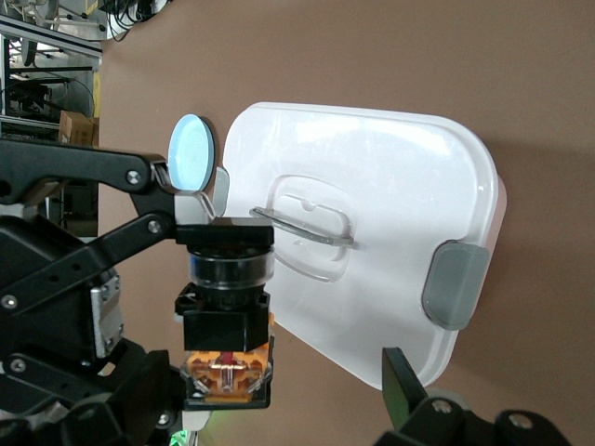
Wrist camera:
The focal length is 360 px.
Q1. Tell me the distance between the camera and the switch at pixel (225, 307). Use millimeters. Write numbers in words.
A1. One hundred forty-three millimetres.

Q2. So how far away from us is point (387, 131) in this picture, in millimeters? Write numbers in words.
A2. Two hundred ninety-six millimetres.

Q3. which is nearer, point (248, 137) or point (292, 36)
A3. Point (248, 137).

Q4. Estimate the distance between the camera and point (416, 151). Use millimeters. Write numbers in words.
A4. Two hundred eighty millimetres.

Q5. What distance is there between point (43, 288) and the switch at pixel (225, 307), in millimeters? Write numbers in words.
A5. Seventy-three millimetres.

